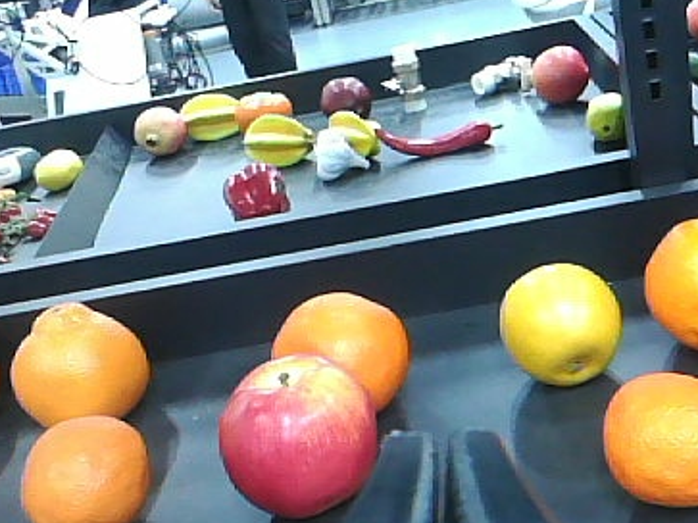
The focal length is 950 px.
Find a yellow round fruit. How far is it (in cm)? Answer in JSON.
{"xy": [560, 323], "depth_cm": 64.5}
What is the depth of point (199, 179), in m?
1.35
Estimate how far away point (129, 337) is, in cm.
75.8
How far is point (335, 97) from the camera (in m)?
1.44
